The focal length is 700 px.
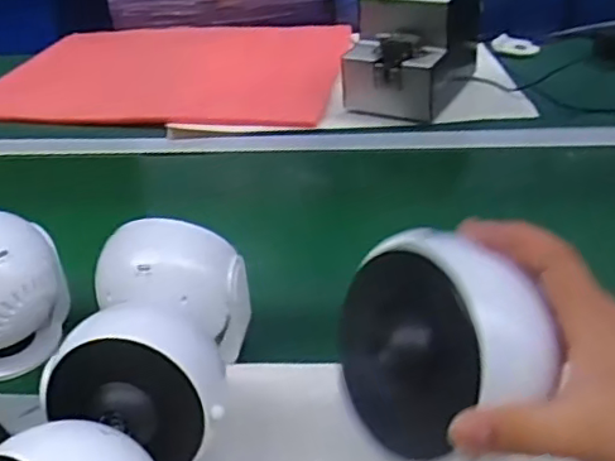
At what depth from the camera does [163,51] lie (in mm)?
1179

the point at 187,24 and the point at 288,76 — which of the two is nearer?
the point at 288,76

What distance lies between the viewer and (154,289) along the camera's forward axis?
1.614ft

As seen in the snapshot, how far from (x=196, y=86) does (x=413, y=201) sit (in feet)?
1.366

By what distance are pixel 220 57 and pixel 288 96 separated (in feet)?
0.628

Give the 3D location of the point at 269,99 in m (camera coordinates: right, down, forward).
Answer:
(-0.056, -0.194, 1.027)

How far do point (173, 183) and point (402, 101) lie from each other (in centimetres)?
73.6

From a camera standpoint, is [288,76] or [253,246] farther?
[253,246]

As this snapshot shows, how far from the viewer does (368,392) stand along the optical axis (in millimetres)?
345

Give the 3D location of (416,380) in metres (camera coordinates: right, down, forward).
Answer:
(0.047, 0.065, 0.313)

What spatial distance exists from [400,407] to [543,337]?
2.73 inches

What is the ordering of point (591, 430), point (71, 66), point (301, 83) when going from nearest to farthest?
point (591, 430) → point (301, 83) → point (71, 66)

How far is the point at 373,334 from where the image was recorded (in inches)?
13.07

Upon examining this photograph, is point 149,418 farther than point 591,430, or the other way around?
point 149,418

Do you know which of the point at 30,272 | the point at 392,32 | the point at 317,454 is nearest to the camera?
the point at 317,454

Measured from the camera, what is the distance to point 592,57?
1.156 meters

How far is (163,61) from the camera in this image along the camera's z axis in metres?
1.146

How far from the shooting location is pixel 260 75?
1.078m

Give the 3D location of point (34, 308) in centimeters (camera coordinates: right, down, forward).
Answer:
(-21.3, 6.1, 54.4)

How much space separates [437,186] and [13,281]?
2.615 feet

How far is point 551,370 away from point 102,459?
0.724 feet

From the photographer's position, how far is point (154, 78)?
3.659 ft

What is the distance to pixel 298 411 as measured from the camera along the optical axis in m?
0.507
